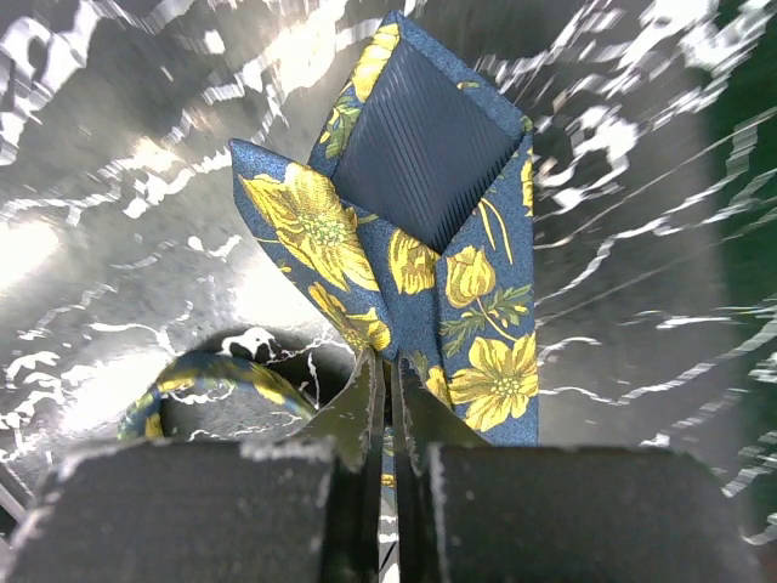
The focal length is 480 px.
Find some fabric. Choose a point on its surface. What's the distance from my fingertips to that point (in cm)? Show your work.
Where the fingertips would meet: at (387, 358), depth ≈ 14.9 cm
Fabric: at (417, 170), depth ≈ 13.4 cm
Forward = object depth − fingertip depth = 13.4 − 14.9 = -1.5 cm
Right of the fingertips ≈ 0.8 cm
Down from the fingertips ≈ -5.5 cm
Total distance = √(forward² + right² + down²) = √((-1.5)² + 0.8² + (-5.5)²) = 5.8 cm
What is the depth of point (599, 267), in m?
0.219
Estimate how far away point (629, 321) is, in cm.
22.6
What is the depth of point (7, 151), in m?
0.227
